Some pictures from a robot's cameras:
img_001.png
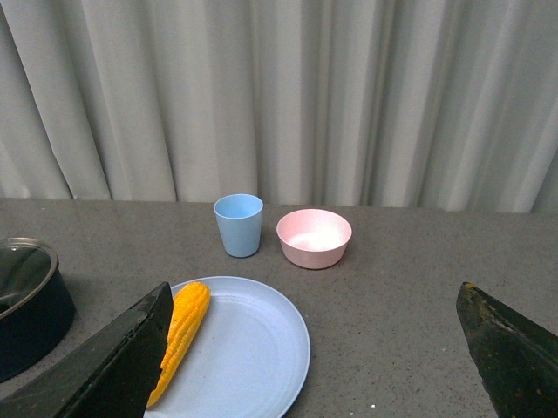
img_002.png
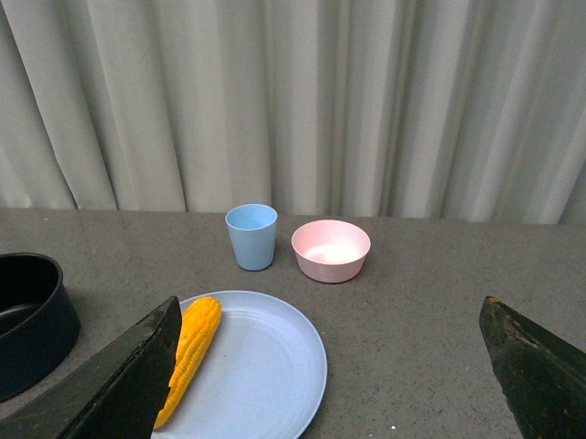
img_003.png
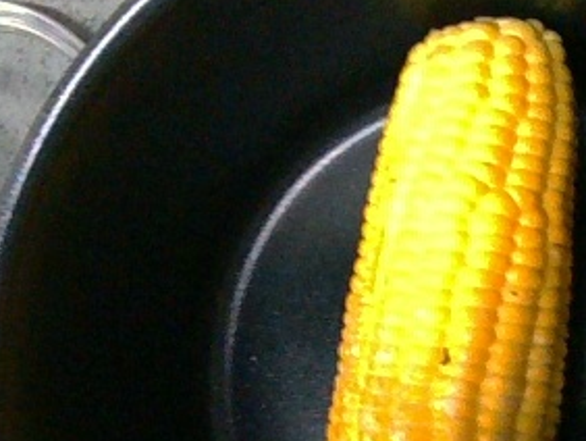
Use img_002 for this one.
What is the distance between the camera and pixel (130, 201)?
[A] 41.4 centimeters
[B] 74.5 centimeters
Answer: [B] 74.5 centimeters
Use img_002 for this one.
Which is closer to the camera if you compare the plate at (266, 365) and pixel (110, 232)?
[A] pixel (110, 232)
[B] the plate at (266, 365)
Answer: [B] the plate at (266, 365)
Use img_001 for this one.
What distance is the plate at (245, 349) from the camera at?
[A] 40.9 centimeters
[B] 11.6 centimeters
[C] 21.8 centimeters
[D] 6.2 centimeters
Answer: [A] 40.9 centimeters
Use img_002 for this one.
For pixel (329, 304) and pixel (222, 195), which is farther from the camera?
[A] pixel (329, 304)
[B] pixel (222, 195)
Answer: [B] pixel (222, 195)
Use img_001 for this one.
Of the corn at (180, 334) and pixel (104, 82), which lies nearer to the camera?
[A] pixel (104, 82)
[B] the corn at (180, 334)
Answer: [B] the corn at (180, 334)
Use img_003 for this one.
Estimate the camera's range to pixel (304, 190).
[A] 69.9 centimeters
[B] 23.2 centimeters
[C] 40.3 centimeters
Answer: [B] 23.2 centimeters
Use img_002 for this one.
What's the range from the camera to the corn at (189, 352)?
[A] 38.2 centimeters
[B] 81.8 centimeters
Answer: [A] 38.2 centimeters
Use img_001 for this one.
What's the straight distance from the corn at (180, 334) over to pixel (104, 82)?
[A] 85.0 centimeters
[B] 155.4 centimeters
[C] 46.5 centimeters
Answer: [C] 46.5 centimeters
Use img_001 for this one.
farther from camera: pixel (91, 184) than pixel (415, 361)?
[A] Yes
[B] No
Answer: [A] Yes
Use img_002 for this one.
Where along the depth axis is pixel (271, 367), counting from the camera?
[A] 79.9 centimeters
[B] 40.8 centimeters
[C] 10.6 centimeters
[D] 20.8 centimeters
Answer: [B] 40.8 centimeters
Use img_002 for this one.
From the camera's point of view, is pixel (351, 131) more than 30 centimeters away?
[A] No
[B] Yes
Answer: [B] Yes
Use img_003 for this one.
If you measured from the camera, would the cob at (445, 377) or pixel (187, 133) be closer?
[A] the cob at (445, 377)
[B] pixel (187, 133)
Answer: [A] the cob at (445, 377)
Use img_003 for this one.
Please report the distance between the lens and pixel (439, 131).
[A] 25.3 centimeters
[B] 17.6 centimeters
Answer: [B] 17.6 centimeters
